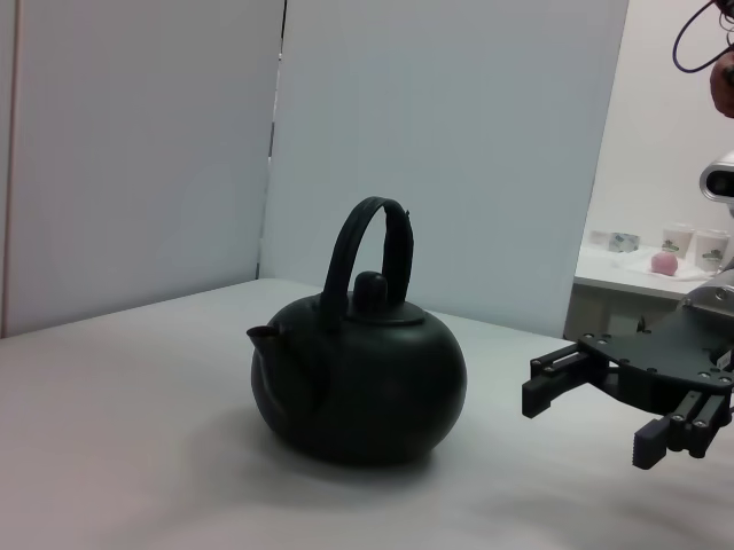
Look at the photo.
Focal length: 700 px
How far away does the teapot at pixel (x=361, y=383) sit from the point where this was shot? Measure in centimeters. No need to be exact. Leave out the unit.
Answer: 38
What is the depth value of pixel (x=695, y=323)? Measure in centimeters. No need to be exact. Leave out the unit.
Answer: 41
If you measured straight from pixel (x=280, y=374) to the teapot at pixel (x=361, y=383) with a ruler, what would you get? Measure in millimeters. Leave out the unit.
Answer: 46
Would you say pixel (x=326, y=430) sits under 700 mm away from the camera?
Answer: Yes
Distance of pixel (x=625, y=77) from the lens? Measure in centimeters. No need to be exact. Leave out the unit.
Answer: 229
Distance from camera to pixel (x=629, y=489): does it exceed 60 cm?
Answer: No
